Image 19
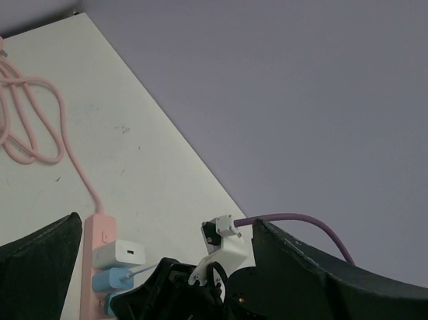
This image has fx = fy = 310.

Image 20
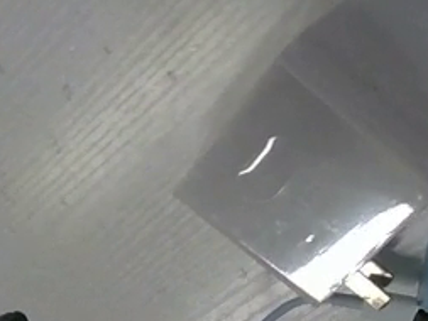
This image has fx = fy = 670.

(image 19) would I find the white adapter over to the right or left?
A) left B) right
A
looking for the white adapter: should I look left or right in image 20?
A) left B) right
B
